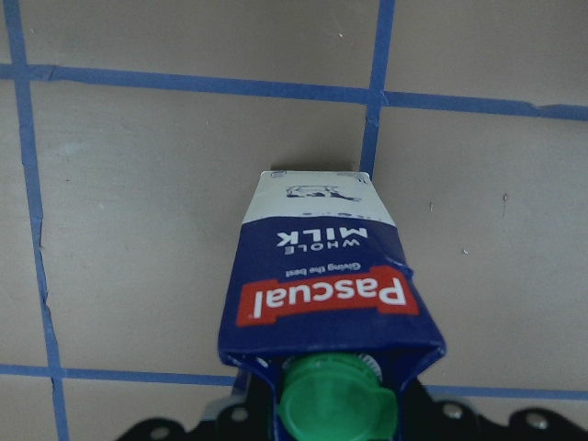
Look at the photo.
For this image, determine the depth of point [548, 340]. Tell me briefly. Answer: Around 35.4 centimeters.
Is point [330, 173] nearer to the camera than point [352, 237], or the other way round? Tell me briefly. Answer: Point [352, 237] is in front.
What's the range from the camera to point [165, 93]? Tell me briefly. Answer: It's about 28.7 centimeters away.
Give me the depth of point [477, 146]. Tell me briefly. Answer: I'd say 30.2 centimeters.
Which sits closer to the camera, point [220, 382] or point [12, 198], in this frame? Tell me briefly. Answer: Point [12, 198] is nearer.
